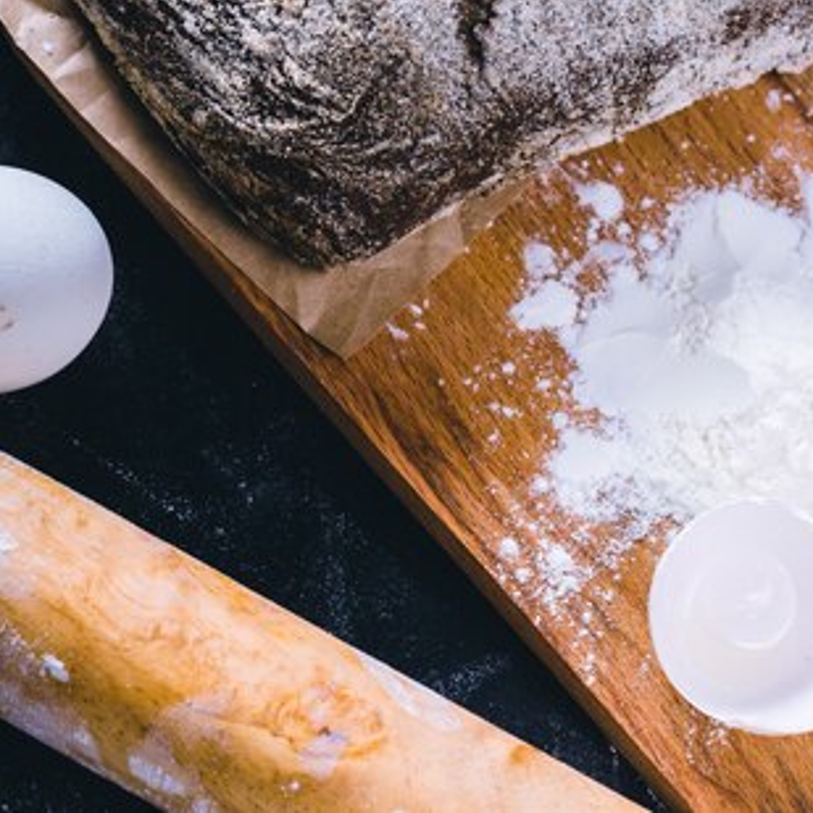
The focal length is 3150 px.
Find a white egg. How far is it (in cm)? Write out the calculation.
Location: (759, 616)
Edges: (716, 509), (806, 732)
Apparent size = √((806 - 716)² + (732 - 509)²) = 240 px
True size ≈ 5.4 cm
Distance from the camera = focal length · true size / apparent size = 3150 · 5.4 / 240 = 70.9 cm
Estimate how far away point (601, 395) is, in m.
0.74
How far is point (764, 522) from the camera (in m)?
0.71
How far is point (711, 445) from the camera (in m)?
0.73
